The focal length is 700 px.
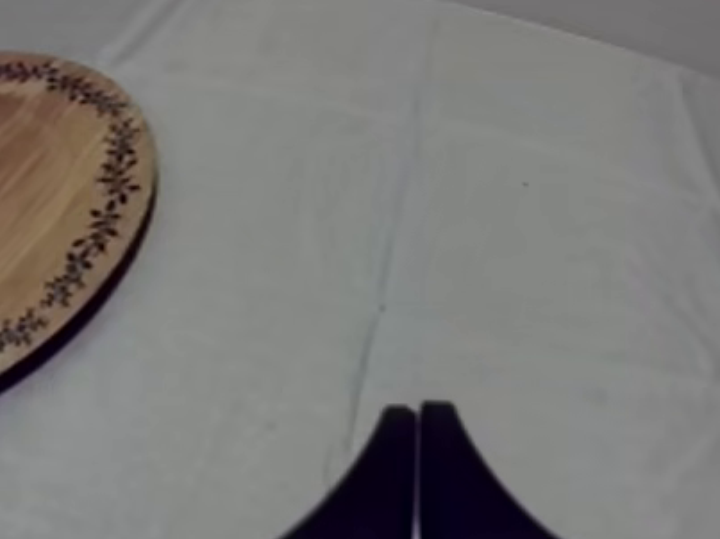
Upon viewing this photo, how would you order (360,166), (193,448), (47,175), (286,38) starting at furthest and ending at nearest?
(286,38) > (360,166) > (47,175) > (193,448)

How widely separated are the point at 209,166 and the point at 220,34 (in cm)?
15.7

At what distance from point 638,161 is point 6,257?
1.361 feet

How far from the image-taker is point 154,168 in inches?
15.01

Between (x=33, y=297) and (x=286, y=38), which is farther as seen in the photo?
(x=286, y=38)

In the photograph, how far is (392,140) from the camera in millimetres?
440

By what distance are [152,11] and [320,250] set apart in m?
0.294

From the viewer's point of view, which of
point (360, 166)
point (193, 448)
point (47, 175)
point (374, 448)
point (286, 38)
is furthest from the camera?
point (286, 38)

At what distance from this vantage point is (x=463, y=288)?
0.361 metres

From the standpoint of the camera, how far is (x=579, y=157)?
1.507 feet

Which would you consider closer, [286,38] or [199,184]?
[199,184]

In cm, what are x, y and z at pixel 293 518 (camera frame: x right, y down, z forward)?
(-2.8, 9.8, 26.1)

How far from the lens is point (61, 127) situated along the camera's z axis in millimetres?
401

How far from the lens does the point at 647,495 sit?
28.6cm

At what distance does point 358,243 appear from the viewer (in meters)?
0.373

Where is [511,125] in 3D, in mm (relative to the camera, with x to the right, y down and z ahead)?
(106, -101, 473)

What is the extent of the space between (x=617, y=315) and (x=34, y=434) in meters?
0.301

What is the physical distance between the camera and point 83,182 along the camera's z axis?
36.8 cm

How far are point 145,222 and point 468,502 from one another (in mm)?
312

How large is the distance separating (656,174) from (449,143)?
6.08 inches

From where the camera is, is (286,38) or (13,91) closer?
(13,91)

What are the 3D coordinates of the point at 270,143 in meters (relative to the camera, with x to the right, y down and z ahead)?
(-0.056, -0.077, 0.423)

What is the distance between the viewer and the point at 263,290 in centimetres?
34.2
